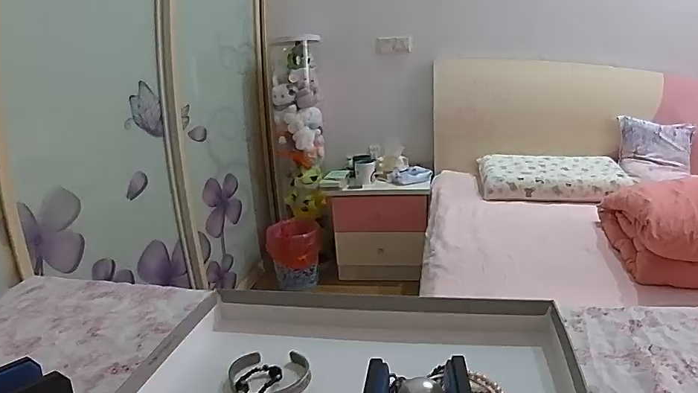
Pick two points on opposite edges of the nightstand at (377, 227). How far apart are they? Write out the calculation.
True span: about 46.8 cm
Edges: (377, 181), (377, 280)
Span in pixels = 280 - 181 = 99 px
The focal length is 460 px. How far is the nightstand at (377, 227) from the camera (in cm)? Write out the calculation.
Distance = focal length * true span / span in pixels = 460 * 46.8 / 99 = 217.5 cm
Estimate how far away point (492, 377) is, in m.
0.352
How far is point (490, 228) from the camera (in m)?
1.568
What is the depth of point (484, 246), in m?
1.435
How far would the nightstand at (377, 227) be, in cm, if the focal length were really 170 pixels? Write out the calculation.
Distance = focal length * true span / span in pixels = 170 * 46.8 / 99 = 80.4 cm
